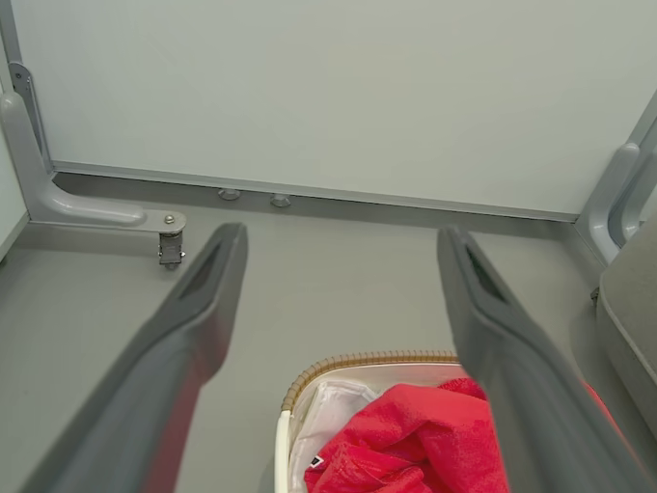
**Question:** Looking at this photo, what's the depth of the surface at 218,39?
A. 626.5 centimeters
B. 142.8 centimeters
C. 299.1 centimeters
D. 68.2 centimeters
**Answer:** D. 68.2 centimeters

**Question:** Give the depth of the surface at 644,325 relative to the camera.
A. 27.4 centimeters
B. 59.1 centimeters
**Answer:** B. 59.1 centimeters

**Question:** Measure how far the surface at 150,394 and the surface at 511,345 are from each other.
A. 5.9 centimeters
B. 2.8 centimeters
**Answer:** A. 5.9 centimeters

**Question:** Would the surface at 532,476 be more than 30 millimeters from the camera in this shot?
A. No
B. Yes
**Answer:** B. Yes

